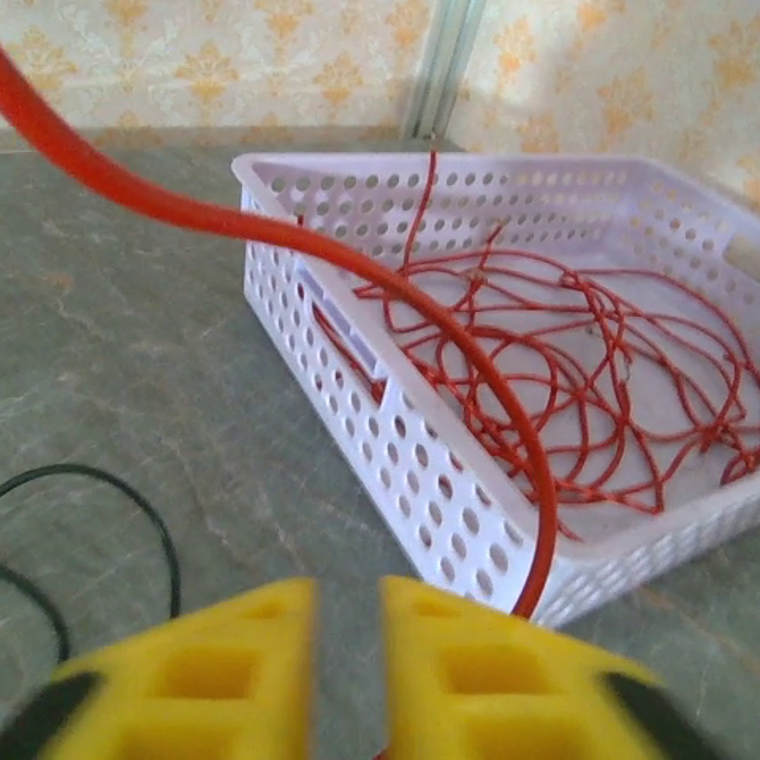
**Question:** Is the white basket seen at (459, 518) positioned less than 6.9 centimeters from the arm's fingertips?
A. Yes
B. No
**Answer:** B.

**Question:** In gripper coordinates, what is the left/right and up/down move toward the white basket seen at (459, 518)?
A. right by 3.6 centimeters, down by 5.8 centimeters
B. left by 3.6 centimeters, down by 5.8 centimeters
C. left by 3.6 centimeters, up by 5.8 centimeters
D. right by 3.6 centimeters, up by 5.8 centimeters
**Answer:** A.

